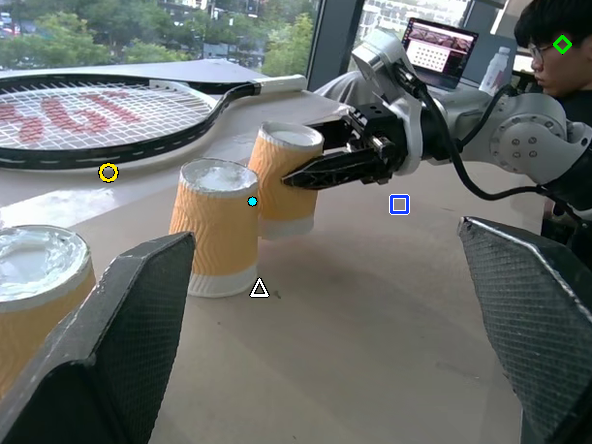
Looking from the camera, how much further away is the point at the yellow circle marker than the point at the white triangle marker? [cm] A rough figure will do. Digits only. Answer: 10
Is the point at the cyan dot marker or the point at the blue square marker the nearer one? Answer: point at the cyan dot marker
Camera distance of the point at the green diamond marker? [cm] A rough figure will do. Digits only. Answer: 84
